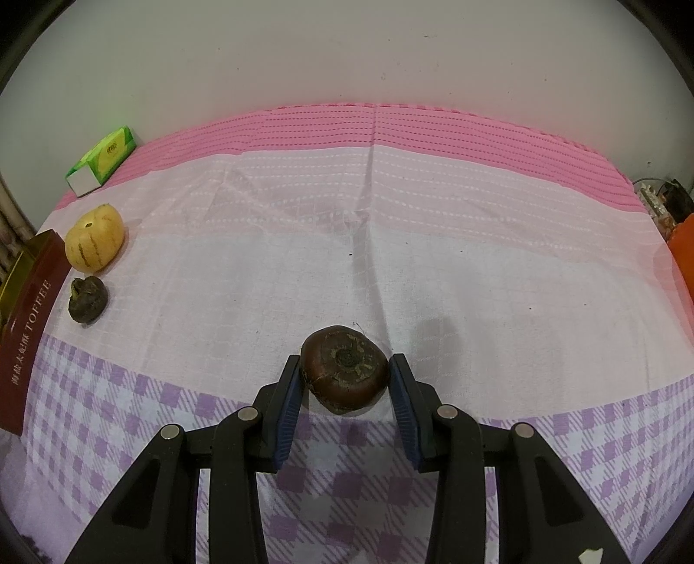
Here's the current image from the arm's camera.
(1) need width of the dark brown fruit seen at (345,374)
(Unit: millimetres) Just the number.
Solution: 39
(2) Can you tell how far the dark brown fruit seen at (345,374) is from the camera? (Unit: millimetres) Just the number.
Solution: 99
